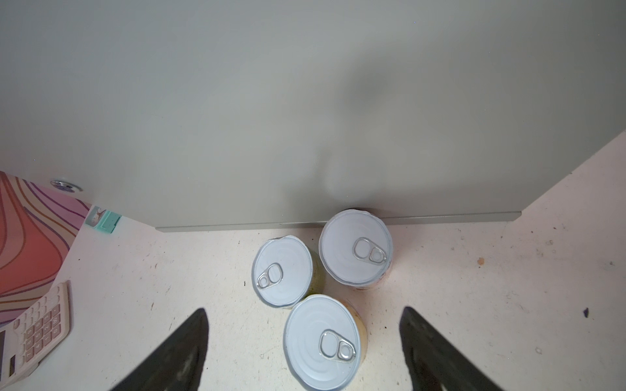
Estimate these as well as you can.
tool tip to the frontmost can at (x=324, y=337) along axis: 0.065 m
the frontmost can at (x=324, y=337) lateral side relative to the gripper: right
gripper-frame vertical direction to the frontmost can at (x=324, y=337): down
